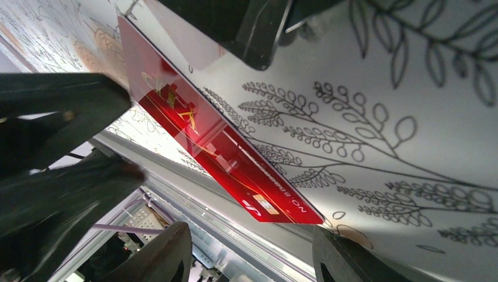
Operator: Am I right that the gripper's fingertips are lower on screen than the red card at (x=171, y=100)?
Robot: Yes.
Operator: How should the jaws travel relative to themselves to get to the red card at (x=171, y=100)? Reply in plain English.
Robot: Move 1.2 inches to the left, 1.9 inches up and 0.5 inches forward.
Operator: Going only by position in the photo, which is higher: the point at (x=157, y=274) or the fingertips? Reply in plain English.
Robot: In the photo, the fingertips appear higher than the point at (x=157, y=274).
